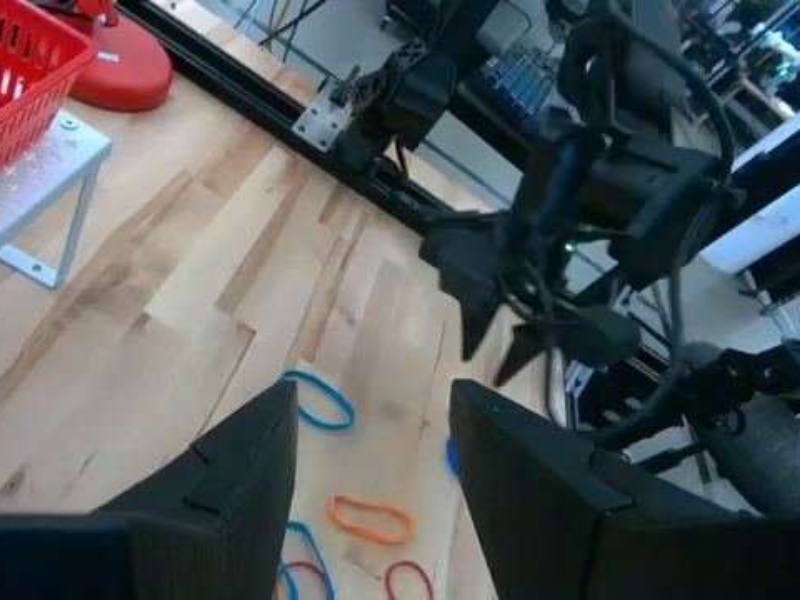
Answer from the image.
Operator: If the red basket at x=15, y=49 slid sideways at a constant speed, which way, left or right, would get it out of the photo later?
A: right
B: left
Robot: A
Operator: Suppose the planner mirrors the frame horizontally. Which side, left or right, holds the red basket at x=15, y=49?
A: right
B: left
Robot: A
